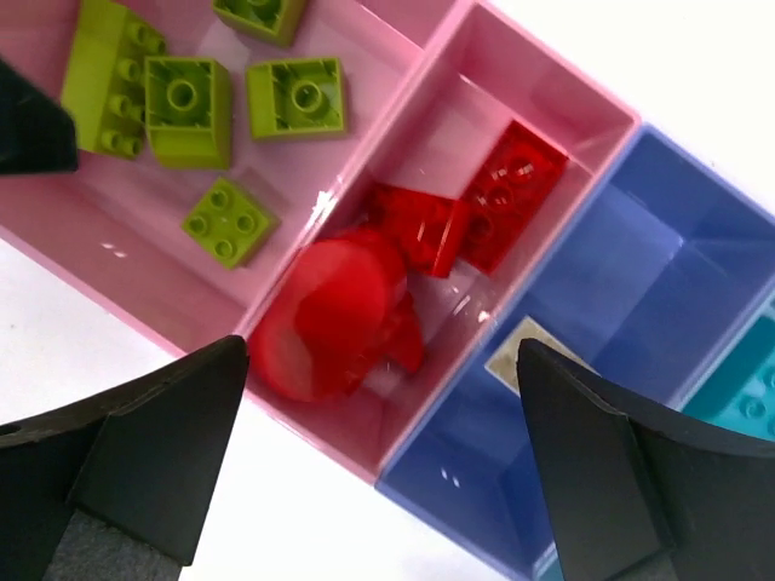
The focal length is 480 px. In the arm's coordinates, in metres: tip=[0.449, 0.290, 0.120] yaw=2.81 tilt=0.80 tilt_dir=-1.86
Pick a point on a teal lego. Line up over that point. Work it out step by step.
Teal lego: pixel (751, 387)
Spot straight below the gripper: (384, 337)
Offset right in the image ~ 0.157 m
Offset up in the image ~ -0.027 m
Image right, in the arm's axes = (cos(yaw), sin(yaw)) = (cos(2.81), sin(2.81)) = (-0.946, 0.326)
Image up, in the arm's axes = (-sin(yaw), cos(yaw)) = (-0.326, -0.946)
Move = offset right * image right + offset up * image up = 0.157 * (-0.946, 0.326) + (-0.027) * (-0.326, -0.946) = (-0.140, 0.077) m
New position = tip + move = (0.449, 0.290) + (-0.140, 0.077) = (0.309, 0.367) m
Length of the move = sqrt((-0.140)**2 + 0.077**2) = 0.160 m
Lined up to begin with (within 0.02 m)? 0.160 >= 0.02, so no
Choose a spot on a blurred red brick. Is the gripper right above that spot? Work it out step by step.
Blurred red brick: pixel (334, 315)
Spot straight below the gripper: (384, 337)
Offset right in the image ~ -0.017 m
Offset up in the image ~ 0.008 m
Image right, in the arm's axes = (cos(yaw), sin(yaw)) = (cos(2.81), sin(2.81)) = (-0.946, 0.326)
Image up, in the arm's axes = (-sin(yaw), cos(yaw)) = (-0.326, -0.946)
Move = offset right * image right + offset up * image up = -0.017 * (-0.946, 0.326) + 0.008 * (-0.326, -0.946) = (0.013, -0.013) m
New position = tip + move = (0.449, 0.290) + (0.013, -0.013) = (0.462, 0.277) m
Length of the move = sqrt(0.013**2 + (-0.013)**2) = 0.018 m
Lined up (within 0.02 m)? 0.018 < 0.02, so yes
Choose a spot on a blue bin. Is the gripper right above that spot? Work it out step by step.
Blue bin: pixel (630, 279)
Spot straight below the gripper: (384, 337)
Offset right in the image ~ 0.119 m
Offset up in the image ~ 0.018 m
Image right, in the arm's axes = (cos(yaw), sin(yaw)) = (cos(2.81), sin(2.81)) = (-0.946, 0.326)
Image up, in the arm's axes = (-sin(yaw), cos(yaw)) = (-0.326, -0.946)
Move = offset right * image right + offset up * image up = 0.119 * (-0.946, 0.326) + 0.018 * (-0.326, -0.946) = (-0.118, 0.022) m
New position = tip + move = (0.449, 0.290) + (-0.118, 0.022) = (0.331, 0.312) m
Length of the move = sqrt((-0.118)**2 + 0.022**2) = 0.120 m
Lined up (within 0.02 m)? 0.120 >= 0.02, so no
